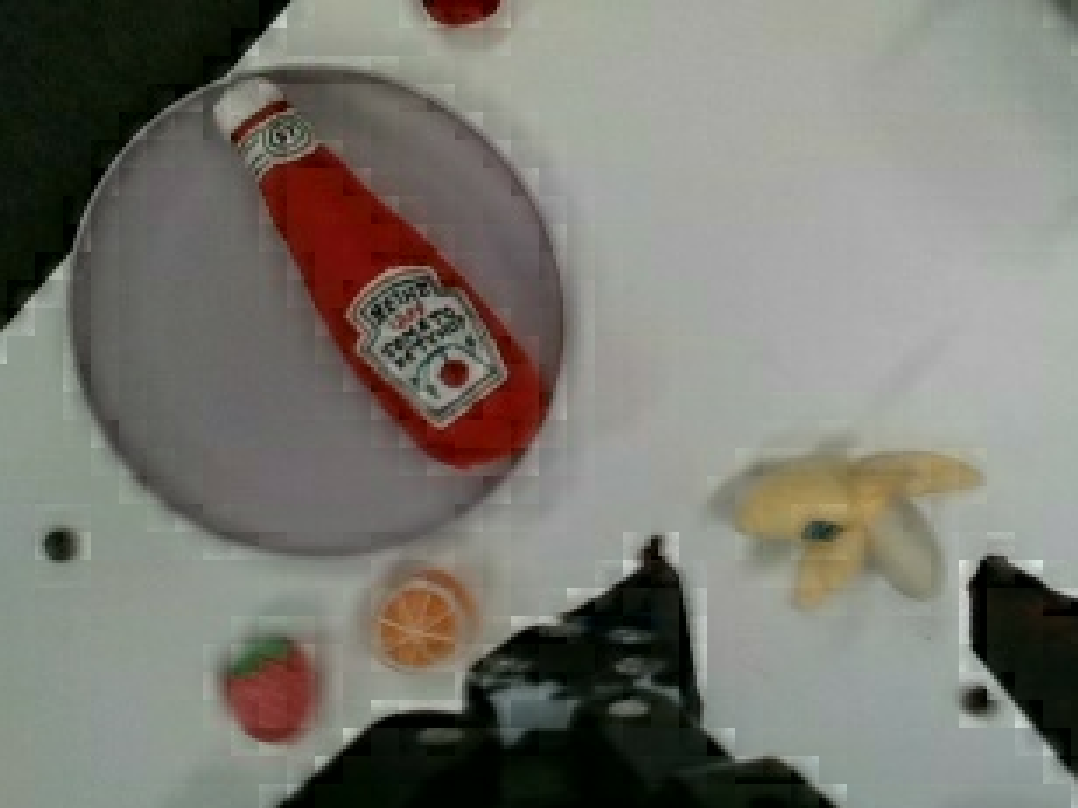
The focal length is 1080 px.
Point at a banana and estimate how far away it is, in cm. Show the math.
Location: (845, 508)
Edges: (844, 445), (856, 574)
Size in pixels = sqrt((856 - 844)^2 + (574 - 445)^2) = 130 px
Physical size ≈ 6.9 cm
Distance from the camera = focal length * physical size / size in pixels = 1080 * 6.9 / 130 = 57.3 cm
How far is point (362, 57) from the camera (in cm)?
59.3
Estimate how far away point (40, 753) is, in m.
0.584
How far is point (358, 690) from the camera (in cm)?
57.7
